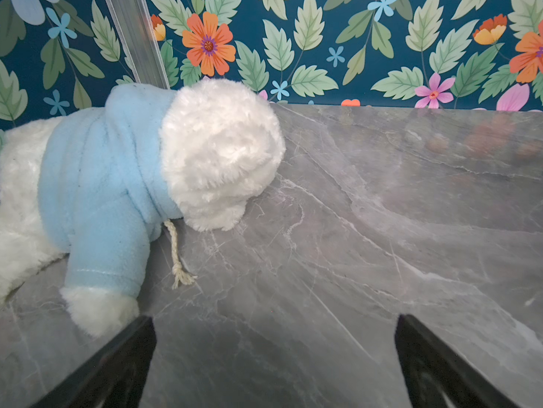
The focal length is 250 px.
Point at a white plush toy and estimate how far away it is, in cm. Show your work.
Location: (99, 173)
Edges: (20, 127), (145, 263)
Size in the image = sqrt((145 - 20)**2 + (263 - 127)**2) = 185 px
Real size ~ 13.2 cm
Depth = focal length * real size / size in the image = 250 * 13.2 / 185 = 17.8 cm
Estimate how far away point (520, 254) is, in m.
0.208
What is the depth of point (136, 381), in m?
0.082
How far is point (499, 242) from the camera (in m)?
0.217
